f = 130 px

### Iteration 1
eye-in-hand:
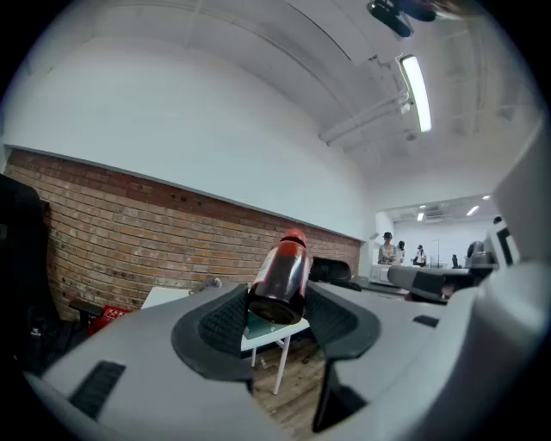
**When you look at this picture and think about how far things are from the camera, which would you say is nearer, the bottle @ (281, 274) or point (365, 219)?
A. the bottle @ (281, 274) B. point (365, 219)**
A


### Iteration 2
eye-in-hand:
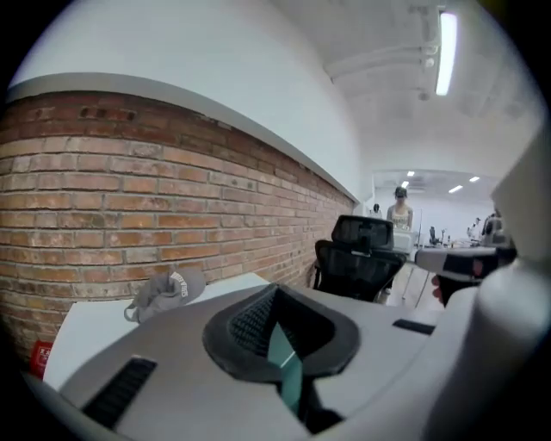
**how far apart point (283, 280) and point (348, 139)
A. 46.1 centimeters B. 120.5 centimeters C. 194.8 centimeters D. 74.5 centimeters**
C

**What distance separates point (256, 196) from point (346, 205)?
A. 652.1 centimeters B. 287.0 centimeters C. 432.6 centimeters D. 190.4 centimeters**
D

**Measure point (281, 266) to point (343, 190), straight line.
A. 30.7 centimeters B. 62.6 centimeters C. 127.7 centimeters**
C

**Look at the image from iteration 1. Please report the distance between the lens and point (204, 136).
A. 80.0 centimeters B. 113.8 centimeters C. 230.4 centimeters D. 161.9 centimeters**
A

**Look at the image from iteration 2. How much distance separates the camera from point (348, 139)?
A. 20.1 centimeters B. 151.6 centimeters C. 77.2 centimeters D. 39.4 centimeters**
B

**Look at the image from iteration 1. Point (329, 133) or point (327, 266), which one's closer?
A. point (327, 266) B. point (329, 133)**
A

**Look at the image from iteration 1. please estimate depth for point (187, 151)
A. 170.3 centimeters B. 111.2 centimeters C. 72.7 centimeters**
C

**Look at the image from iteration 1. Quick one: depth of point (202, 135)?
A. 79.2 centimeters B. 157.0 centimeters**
A

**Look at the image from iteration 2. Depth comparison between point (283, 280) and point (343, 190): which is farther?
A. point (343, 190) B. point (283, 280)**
A

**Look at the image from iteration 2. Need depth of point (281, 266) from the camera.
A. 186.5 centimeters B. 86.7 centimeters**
B

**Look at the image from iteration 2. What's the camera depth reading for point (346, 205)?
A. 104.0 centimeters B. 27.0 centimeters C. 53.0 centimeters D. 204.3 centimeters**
D

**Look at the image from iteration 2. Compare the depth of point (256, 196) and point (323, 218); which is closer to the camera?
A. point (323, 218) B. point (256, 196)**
B

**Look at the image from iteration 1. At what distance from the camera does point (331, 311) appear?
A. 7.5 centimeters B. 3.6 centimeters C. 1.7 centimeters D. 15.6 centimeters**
A

